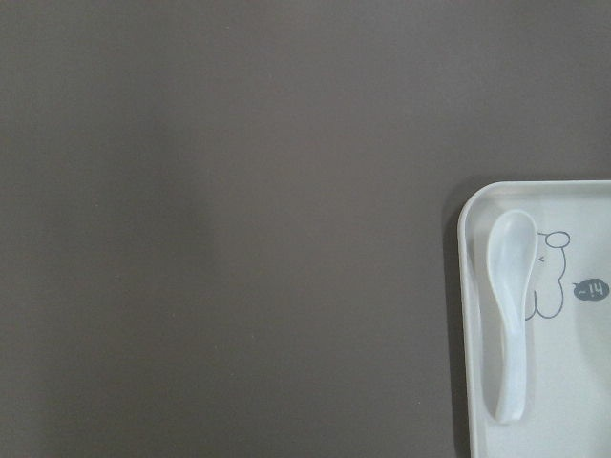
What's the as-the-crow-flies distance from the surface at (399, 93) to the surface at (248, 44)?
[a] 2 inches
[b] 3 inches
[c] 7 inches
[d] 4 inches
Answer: d
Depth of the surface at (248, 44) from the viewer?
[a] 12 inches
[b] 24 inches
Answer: a
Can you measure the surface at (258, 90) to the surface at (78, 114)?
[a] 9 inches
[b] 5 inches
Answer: b
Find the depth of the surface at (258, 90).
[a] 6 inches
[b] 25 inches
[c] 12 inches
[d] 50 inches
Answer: c
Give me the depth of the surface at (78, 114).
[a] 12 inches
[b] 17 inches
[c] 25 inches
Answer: a
